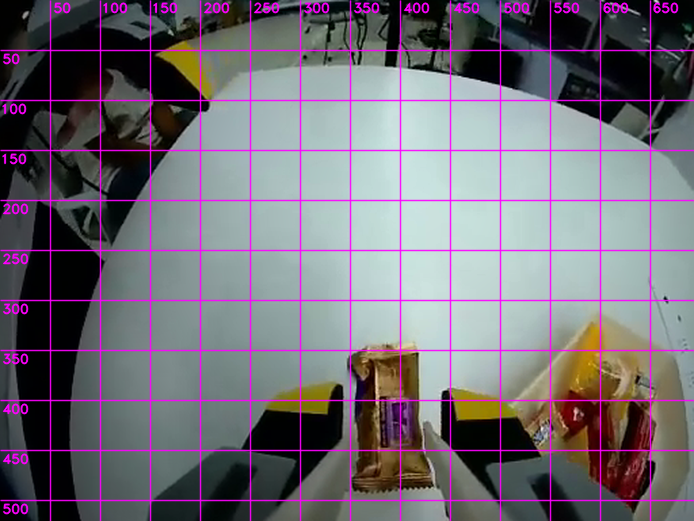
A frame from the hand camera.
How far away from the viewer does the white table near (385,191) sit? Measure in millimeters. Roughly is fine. Around 243 mm
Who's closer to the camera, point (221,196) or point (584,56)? Point (221,196)
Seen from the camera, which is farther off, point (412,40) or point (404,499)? Point (412,40)
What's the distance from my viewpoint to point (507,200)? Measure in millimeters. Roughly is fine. Around 241 mm
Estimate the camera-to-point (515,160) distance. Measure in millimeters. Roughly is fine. Around 281 mm
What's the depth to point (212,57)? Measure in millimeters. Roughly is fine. Around 2748 mm
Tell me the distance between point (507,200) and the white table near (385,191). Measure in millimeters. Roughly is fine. Around 121 mm
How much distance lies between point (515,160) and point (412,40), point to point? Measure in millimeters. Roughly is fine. Around 4139 mm
